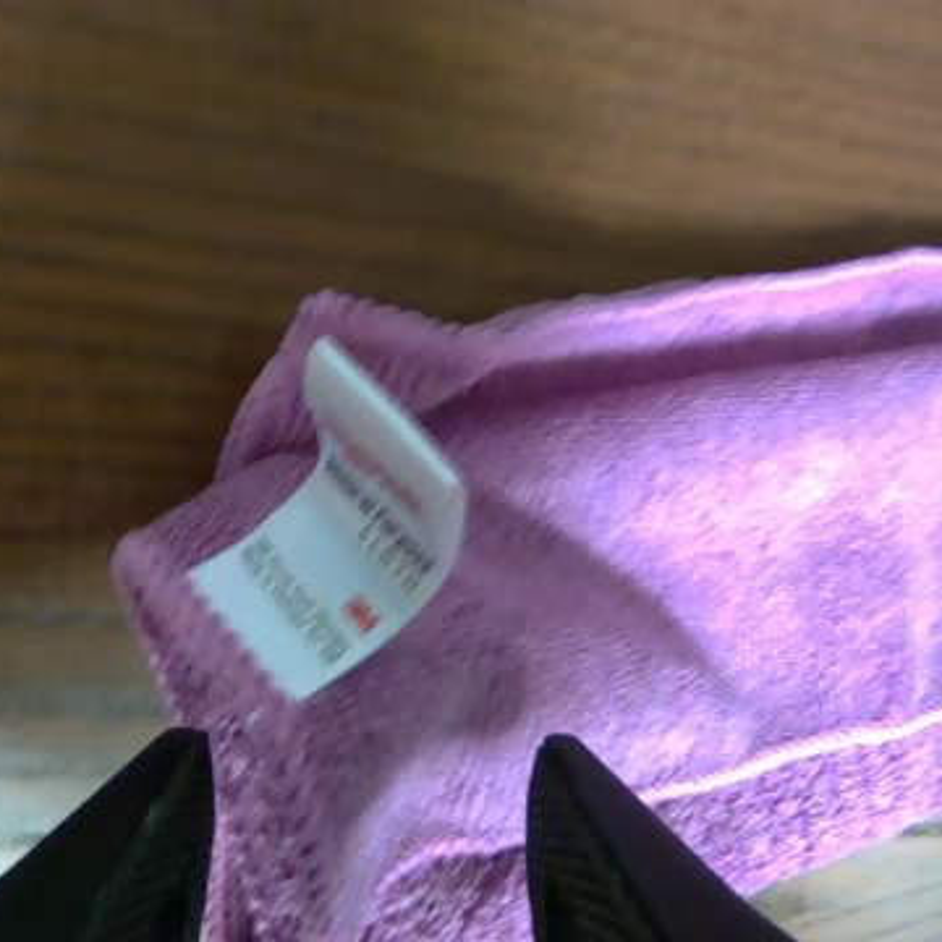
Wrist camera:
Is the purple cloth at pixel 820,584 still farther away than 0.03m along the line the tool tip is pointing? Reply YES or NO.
YES.
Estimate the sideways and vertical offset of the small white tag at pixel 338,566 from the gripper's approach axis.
0.002m to the left; 0.023m up.
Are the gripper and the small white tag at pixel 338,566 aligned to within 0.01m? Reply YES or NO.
NO.
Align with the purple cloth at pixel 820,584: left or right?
right
